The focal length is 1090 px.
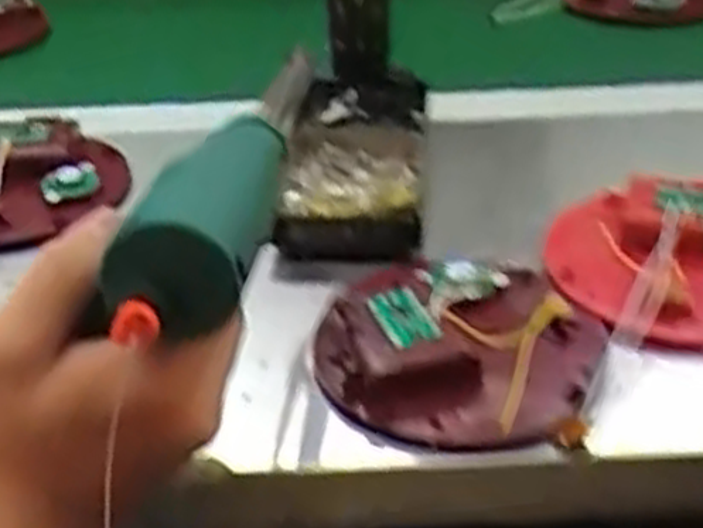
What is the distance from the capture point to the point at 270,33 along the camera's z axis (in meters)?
0.680

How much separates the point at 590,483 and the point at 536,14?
414 millimetres

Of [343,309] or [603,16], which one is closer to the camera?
[343,309]

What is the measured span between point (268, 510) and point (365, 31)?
0.279m

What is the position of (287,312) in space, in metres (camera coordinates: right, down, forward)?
(-0.030, 0.023, 0.516)

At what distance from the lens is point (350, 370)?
442mm

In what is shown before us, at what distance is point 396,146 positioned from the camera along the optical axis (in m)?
0.593

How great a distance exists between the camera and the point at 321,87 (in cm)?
64.4

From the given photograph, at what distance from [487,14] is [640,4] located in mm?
109

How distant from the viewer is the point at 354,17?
593 millimetres

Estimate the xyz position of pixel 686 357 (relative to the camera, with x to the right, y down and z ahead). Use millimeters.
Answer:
(141, 39, 456)

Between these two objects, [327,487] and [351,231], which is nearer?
[327,487]

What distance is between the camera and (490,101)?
646 mm

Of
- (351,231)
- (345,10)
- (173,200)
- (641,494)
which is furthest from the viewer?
(345,10)

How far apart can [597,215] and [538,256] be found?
0.037 m

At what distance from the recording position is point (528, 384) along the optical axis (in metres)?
0.430

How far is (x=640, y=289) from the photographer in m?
0.482

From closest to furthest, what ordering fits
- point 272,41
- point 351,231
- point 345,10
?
point 351,231, point 345,10, point 272,41

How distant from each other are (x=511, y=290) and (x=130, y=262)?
0.718 feet

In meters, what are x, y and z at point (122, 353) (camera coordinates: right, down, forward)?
(-0.073, 0.028, 0.347)

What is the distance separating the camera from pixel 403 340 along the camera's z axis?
17.44 inches

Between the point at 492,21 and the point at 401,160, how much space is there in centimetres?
26.4
